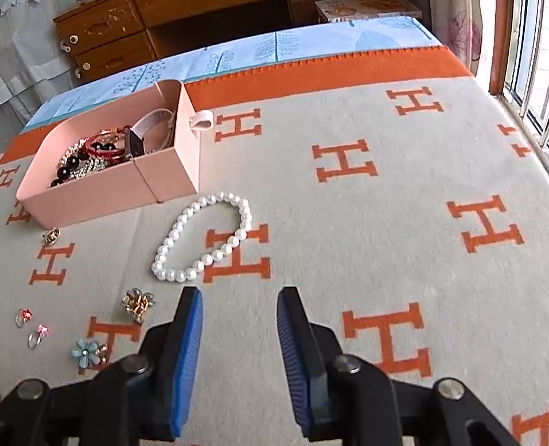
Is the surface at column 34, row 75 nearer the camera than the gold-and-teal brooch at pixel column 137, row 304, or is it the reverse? The gold-and-teal brooch at pixel column 137, row 304.
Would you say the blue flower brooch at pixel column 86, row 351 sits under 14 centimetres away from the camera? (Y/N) N.
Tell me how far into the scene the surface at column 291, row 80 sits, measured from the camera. Approximately 36.2 centimetres.
